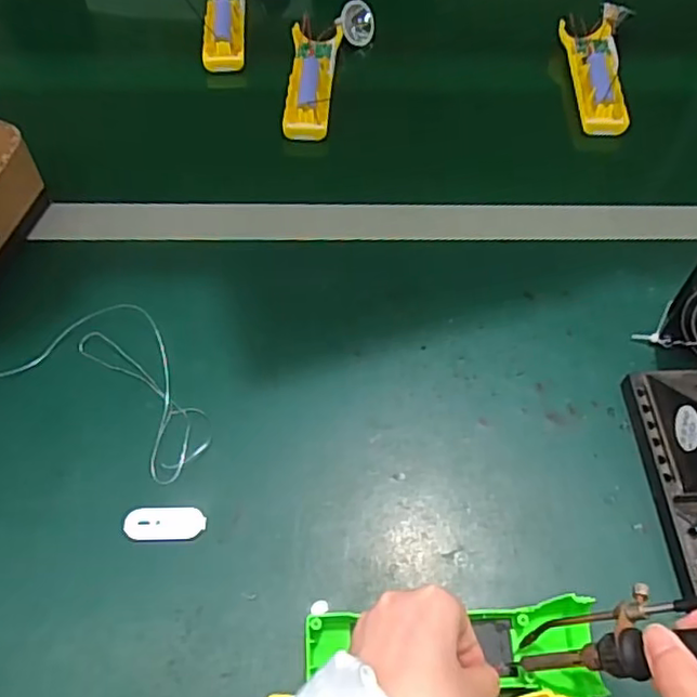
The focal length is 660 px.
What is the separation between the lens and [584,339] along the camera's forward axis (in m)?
0.500

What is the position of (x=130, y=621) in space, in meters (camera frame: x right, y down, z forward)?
(-0.130, 0.163, 0.392)

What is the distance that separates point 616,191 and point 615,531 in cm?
77.7

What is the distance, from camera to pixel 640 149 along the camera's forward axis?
101.5cm

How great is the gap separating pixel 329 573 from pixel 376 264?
0.795 ft

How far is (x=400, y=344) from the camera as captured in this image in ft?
1.622

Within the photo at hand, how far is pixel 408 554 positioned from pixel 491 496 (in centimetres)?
6.9

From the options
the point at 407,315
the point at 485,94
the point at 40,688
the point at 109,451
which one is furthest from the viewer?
the point at 485,94

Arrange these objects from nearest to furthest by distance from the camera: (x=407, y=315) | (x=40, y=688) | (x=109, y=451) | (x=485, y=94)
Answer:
(x=40, y=688) < (x=109, y=451) < (x=407, y=315) < (x=485, y=94)

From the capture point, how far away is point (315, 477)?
44.2 cm

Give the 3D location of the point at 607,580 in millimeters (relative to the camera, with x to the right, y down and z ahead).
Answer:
(159, 142, 402)

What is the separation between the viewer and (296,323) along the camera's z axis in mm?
505

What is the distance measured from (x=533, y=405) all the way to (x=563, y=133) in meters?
0.378

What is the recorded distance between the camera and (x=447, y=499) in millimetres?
432

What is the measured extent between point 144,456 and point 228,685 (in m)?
0.157

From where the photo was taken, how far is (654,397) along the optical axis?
0.448 metres

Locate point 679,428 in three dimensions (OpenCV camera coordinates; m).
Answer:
(0.210, 0.051, 0.418)

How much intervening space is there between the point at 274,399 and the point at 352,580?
0.138 m

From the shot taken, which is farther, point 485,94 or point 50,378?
point 485,94

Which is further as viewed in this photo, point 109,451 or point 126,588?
point 109,451

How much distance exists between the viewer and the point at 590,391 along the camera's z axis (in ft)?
1.557

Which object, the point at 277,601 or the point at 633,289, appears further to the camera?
the point at 633,289

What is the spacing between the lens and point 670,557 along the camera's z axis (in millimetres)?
404
